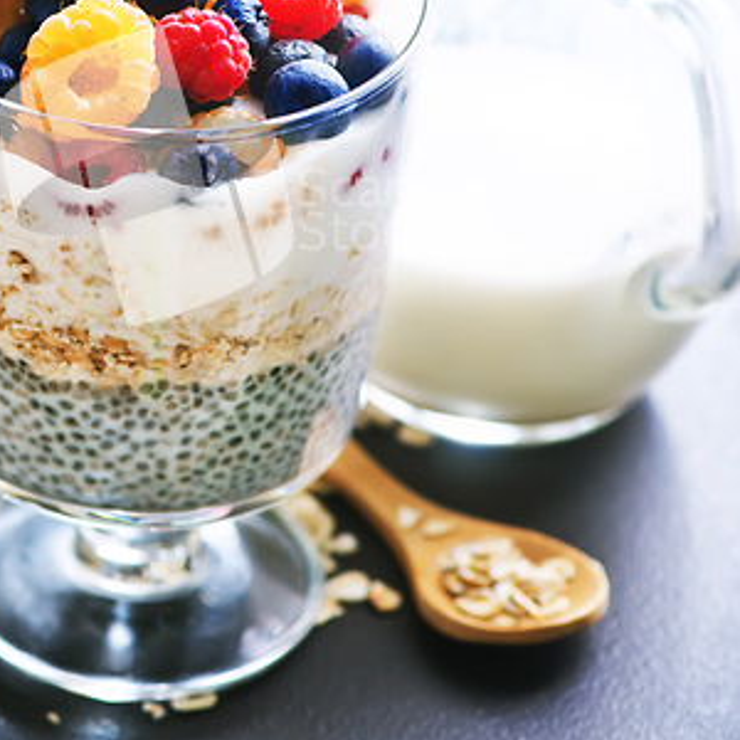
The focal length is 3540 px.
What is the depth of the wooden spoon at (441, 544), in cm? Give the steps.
Edge pixels: (323, 478), (603, 615)
True size parallel to the image plane ≈ 6.0 cm
Size in pixels = sqrt((603 - 323)^2 + (615 - 478)^2) = 312 px
Distance from the camera = focal length * true size / size in pixels = 3540 * 6.0 / 312 = 68.1 cm
